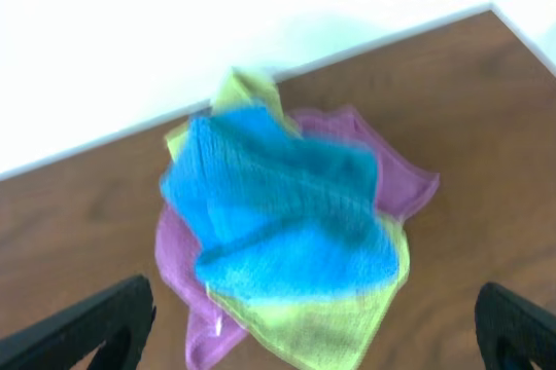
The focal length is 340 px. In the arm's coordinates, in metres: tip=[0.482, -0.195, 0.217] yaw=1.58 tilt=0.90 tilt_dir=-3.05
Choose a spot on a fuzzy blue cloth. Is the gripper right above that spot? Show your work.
Fuzzy blue cloth: pixel (268, 191)
Where the gripper would land: (338, 335)
Error right in the image ≈ -0.040 m
Error up in the image ≈ 0.083 m
Image right, in the arm's axes = (cos(yaw), sin(yaw)) = (cos(1.58), sin(1.58)) = (-0.009, 1.000)
Image up, in the arm's axes = (-sin(yaw), cos(yaw)) = (-1.000, -0.009)
Move = error right × image right + error up × image up = -0.040 × (-0.009, 1.000) + 0.083 × (-1.000, -0.009) = (-0.083, -0.041) m
New position = tip + move = (0.482, -0.195) + (-0.083, -0.041) = (0.399, -0.236) m
Length of the move = √((-0.083)² + (-0.041)²) = 0.093 m
Lined up (within 0.02 m)? 0.093 ≥ 0.02, so no
